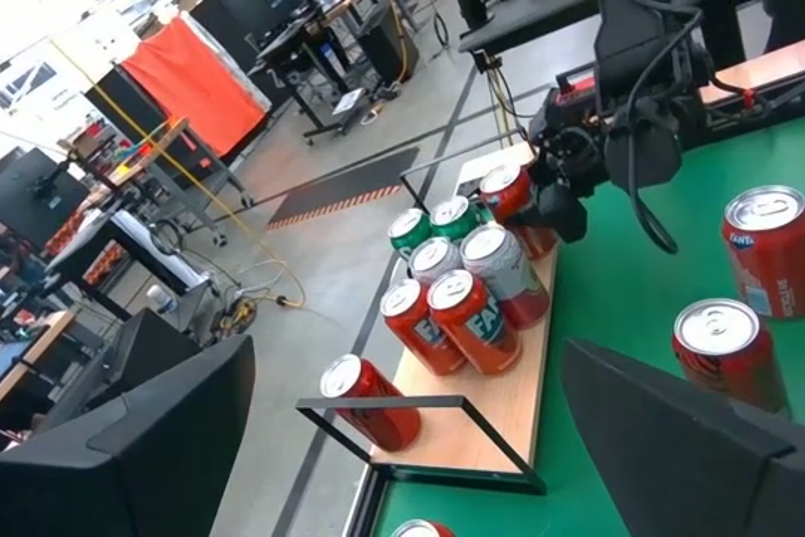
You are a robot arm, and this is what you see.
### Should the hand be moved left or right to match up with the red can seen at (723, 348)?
right

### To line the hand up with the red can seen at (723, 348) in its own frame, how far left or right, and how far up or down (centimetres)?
right 25.5, then down 11.8

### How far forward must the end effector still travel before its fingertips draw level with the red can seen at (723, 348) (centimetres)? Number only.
21.8

